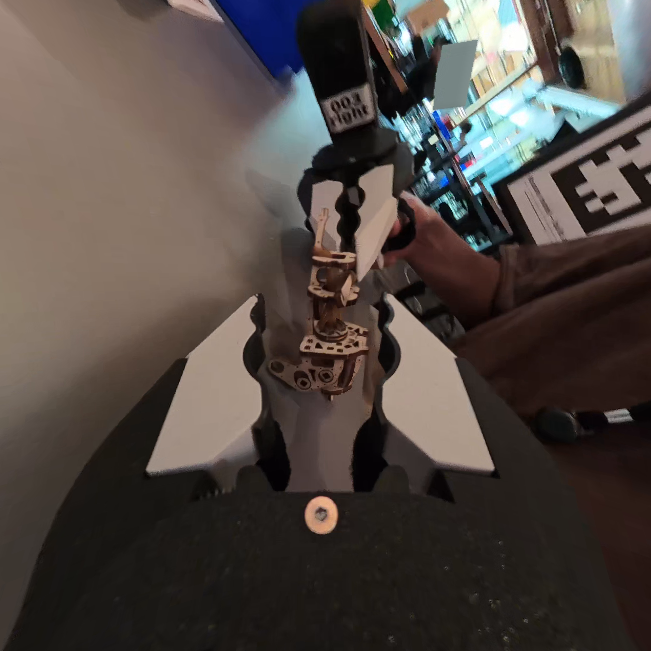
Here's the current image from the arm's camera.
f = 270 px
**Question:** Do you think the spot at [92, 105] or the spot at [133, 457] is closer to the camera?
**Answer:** spot at [133, 457]

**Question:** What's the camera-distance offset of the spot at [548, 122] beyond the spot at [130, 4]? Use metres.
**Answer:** 4.380

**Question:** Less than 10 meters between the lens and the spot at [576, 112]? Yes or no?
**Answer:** yes

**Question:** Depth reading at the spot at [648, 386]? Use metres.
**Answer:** 0.231

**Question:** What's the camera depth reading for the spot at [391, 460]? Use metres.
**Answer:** 0.073

